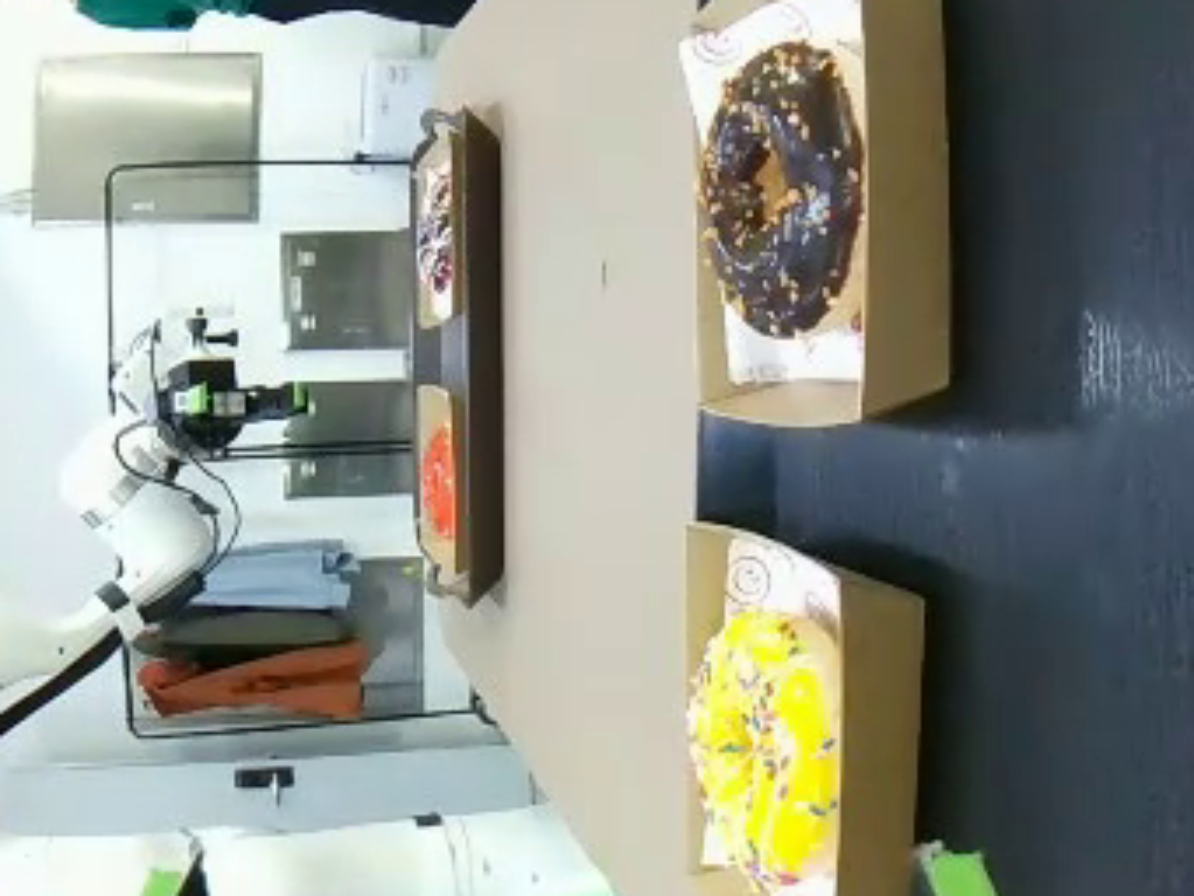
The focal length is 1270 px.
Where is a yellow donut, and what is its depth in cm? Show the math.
Pixel: (765, 691)
Edge pixels: (763, 614), (763, 876)
Size in pixels = 876 - 614 = 262 px
True size: about 8.8 cm
Distance = focal length * true size / size in pixels = 1270 * 8.8 / 262 = 42.7 cm
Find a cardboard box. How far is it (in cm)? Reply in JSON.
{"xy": [884, 621], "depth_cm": 34.7}
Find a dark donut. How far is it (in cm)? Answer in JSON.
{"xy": [775, 229], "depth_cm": 37.8}
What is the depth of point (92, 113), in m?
4.11
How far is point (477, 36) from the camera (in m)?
0.96
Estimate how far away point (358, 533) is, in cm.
446.7
